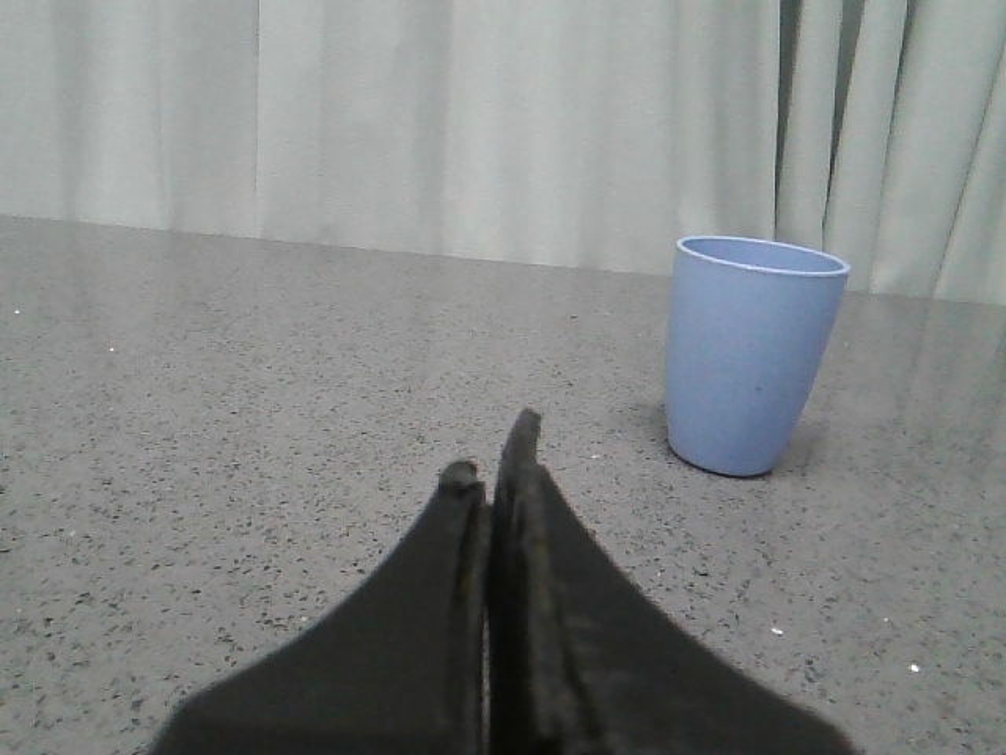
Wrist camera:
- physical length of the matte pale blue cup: 122 mm
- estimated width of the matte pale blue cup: 68 mm
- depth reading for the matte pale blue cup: 343 mm
